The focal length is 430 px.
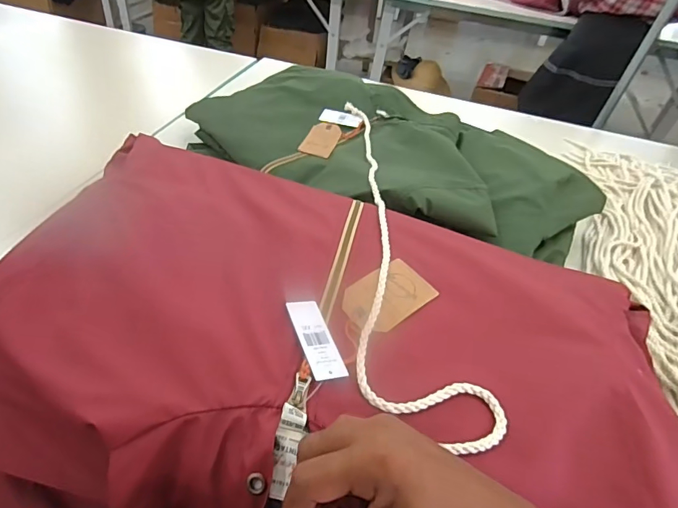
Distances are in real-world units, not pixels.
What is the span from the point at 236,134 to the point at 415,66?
2.015 meters

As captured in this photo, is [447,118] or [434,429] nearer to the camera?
[434,429]

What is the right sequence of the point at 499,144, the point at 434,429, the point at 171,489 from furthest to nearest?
the point at 499,144, the point at 434,429, the point at 171,489

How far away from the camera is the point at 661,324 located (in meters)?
0.667

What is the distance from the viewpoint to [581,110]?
218.8cm

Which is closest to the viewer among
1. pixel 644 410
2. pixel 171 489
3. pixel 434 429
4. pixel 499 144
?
pixel 171 489

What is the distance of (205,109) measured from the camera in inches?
32.81

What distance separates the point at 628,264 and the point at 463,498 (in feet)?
2.273

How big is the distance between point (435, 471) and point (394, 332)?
7.14 inches

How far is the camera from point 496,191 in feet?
2.303

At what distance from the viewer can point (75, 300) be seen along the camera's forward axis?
1.132 ft

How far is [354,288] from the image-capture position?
435 millimetres

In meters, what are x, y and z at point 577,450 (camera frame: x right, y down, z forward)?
(0.184, 0.154, 0.358)

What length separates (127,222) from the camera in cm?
41.2

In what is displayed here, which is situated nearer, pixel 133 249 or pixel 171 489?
pixel 171 489

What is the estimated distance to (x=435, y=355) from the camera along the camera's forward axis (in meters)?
0.401

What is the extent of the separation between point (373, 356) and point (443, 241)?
189mm

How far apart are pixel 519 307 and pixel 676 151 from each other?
3.804 ft

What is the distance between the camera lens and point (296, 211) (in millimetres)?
499

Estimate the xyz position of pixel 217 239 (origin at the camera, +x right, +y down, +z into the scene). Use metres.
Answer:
(-0.125, -0.015, 0.428)

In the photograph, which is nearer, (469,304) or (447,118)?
(469,304)

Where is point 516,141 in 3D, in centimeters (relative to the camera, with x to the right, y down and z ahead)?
(32.5, -20.9, 83.8)

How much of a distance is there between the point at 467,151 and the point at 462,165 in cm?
6.8
